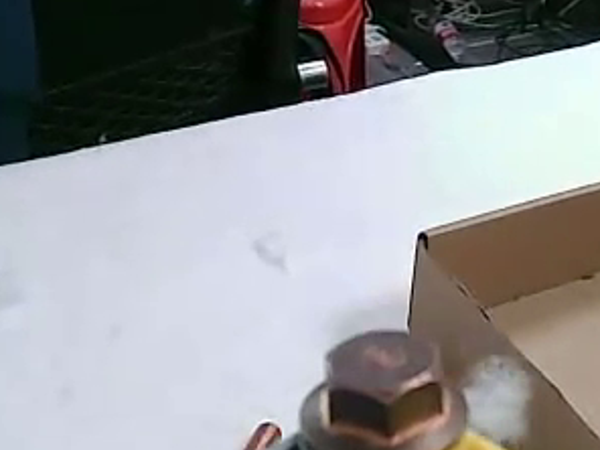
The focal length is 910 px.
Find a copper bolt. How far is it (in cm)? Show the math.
Position in the image: (384, 412)
Edge pixels: (308, 441), (440, 375)
Size in the image = √((440 − 308)² + (441 − 375)²) = 148 px
Actual size ≈ 1.8 cm
Distance from the camera = focal length × actual size / size in the image = 910 × 1.8 / 148 = 11.1 cm
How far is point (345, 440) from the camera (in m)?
0.111
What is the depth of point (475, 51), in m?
1.739
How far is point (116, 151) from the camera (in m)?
0.444
